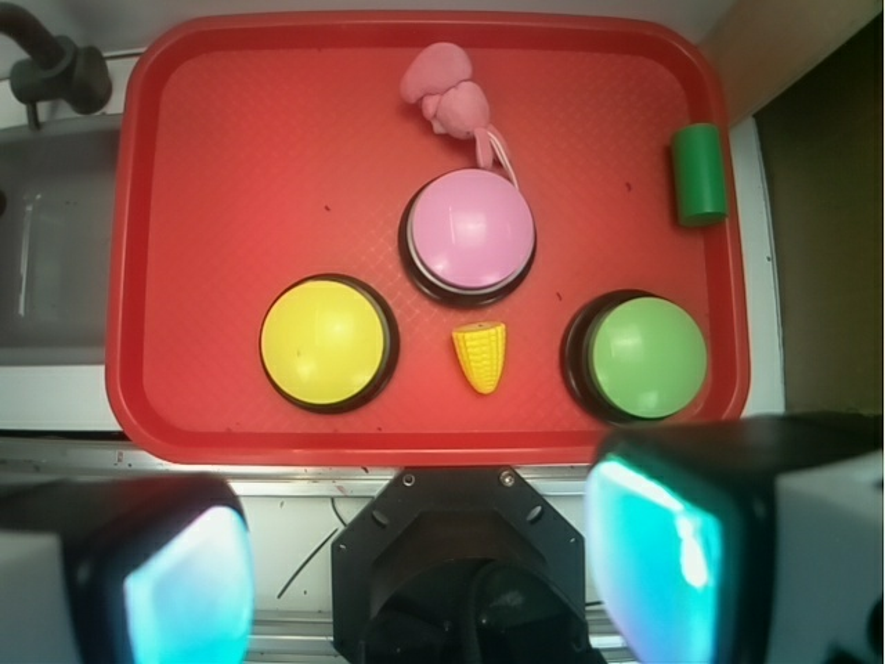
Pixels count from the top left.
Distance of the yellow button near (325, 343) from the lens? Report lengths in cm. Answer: The yellow button near (325, 343) has a depth from the camera of 25.7 cm.
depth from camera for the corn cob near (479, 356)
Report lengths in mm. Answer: From the lens, the corn cob near (479, 356) is about 268 mm away.
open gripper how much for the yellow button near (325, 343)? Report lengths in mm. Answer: The width across the yellow button near (325, 343) works out to 72 mm.
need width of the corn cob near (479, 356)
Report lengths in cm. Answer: The width across the corn cob near (479, 356) works out to 2.7 cm.
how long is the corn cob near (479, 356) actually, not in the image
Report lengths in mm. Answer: The object referred to as the corn cob near (479, 356) is roughly 43 mm long.
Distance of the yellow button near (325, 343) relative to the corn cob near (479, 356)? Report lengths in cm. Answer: The estimated distance from the yellow button near (325, 343) to the corn cob near (479, 356) is 8.9 cm.
